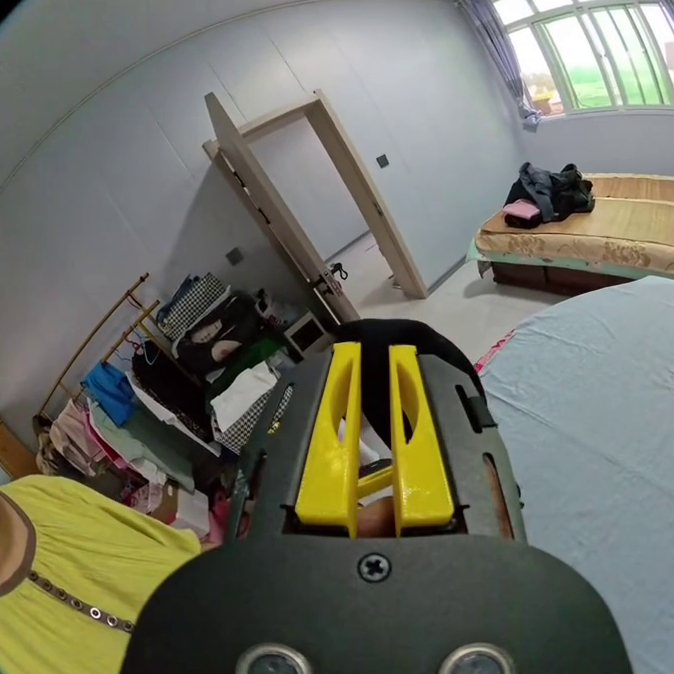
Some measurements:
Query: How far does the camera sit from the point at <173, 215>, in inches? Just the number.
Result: 71.8
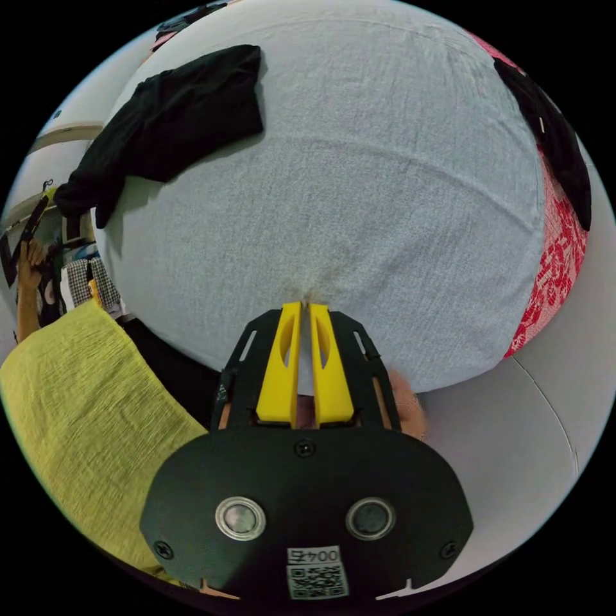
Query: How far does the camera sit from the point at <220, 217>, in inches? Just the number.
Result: 7.0
